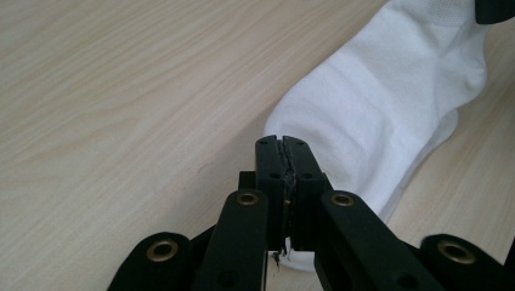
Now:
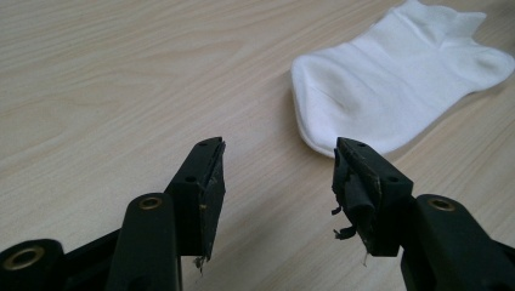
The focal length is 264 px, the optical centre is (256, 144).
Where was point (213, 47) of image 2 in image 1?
[104, 132]
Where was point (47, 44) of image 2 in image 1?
out of view
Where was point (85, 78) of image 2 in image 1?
out of view
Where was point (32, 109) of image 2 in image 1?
out of view
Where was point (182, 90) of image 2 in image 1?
[71, 194]
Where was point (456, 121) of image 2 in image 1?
hidden
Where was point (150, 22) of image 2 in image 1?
[30, 112]
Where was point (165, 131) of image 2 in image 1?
[52, 251]
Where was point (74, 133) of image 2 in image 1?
out of view
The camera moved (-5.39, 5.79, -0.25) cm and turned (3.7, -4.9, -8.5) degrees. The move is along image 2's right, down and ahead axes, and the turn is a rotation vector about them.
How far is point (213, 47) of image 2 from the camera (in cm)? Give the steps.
Match in image 1: (104, 132)
Lens distortion: small
Without the rotation = (104, 132) rotated by (-3.7, 4.9, 8.5) degrees = (135, 129)
Shift in y = 129 - 47 = 82 px
Pixels from centre = 129 - 144 = -15 px
Depth = (focal length · move down - pixels from centre · move ahead) / shift = (264 · 5.79 - (-15) · (-0.25)) / 82 = (1528.56 - 3.75) / 82 = 1524.81 / 82 = 18.6 cm
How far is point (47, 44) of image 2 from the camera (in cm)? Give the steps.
Match in image 1: out of view, so can't triangulate
Estimated depth ≈ 17.0 cm
